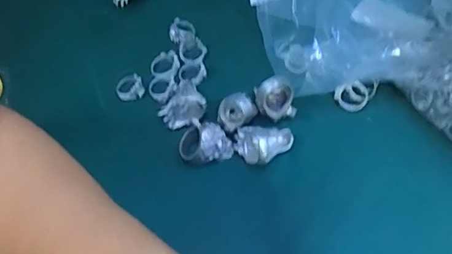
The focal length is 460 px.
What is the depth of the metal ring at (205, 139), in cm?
32.1
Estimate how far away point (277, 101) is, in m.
0.326
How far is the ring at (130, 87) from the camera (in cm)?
36.6
